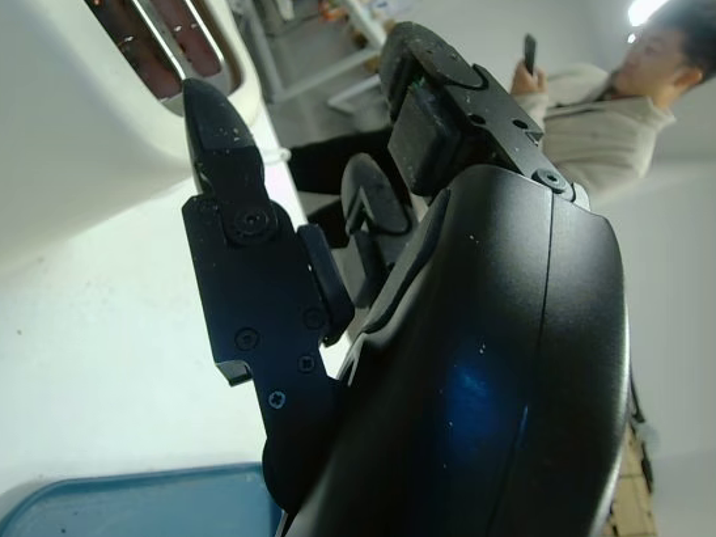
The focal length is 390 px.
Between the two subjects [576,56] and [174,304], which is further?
[576,56]

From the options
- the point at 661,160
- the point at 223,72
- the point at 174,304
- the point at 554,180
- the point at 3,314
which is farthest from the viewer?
the point at 661,160

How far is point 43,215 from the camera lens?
153 mm

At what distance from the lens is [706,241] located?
2366 millimetres

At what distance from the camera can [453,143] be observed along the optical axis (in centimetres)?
9.2

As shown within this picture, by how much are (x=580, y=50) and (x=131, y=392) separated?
316.5 centimetres

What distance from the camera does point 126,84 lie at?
12.1cm

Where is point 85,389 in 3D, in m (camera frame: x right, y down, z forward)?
(-0.174, 0.077, 0.247)

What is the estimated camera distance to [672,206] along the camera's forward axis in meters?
2.403

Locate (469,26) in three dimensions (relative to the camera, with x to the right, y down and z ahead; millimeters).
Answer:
(785, -1704, 2733)

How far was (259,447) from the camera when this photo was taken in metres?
0.367

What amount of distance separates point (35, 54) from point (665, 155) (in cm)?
306.7

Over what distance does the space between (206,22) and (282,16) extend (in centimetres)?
282.3

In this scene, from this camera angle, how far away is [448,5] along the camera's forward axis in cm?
276.4

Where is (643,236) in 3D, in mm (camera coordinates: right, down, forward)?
(1765, -200, 2467)

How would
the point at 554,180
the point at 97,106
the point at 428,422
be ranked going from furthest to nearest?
the point at 97,106 → the point at 554,180 → the point at 428,422

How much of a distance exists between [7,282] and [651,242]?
3012mm

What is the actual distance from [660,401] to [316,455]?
10.576ft

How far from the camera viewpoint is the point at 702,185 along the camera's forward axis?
92.12 inches

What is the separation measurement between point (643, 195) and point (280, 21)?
2.589 metres

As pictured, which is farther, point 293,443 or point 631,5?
point 631,5

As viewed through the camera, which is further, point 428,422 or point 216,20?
point 216,20

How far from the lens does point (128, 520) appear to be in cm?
24.3
